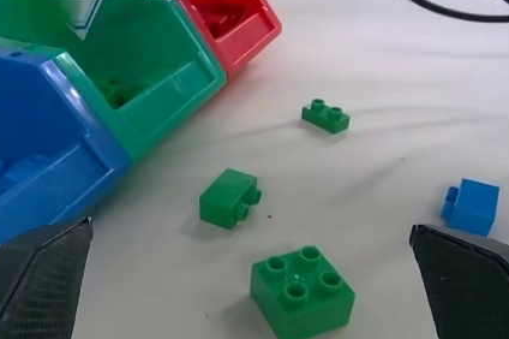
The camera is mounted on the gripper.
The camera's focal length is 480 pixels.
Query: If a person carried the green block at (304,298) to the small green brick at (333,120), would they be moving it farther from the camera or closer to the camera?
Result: farther
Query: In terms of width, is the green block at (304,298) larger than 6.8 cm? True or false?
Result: false
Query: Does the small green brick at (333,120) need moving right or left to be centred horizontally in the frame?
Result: left
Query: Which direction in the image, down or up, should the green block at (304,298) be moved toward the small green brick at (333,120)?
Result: up
